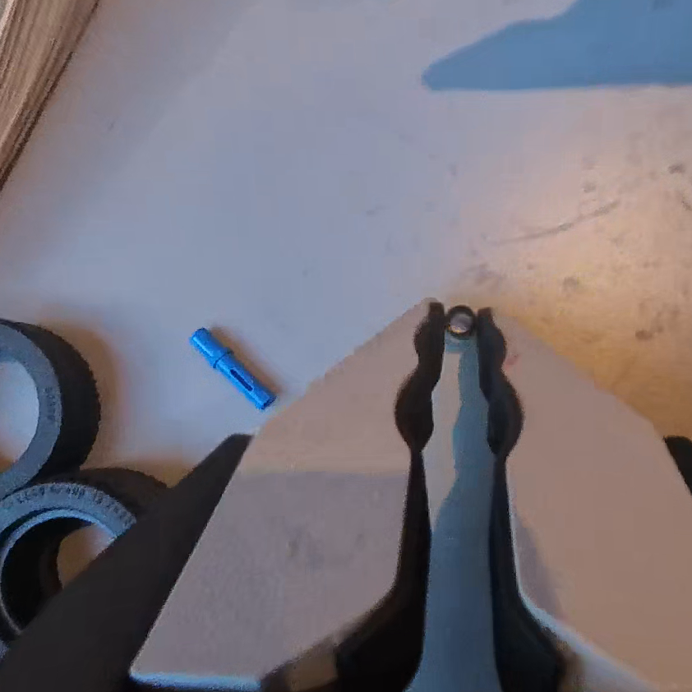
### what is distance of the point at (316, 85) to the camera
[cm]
17.0 cm.

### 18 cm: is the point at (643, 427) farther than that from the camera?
No.

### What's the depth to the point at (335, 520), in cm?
8.2 cm.

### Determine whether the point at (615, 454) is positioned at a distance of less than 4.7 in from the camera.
Yes.

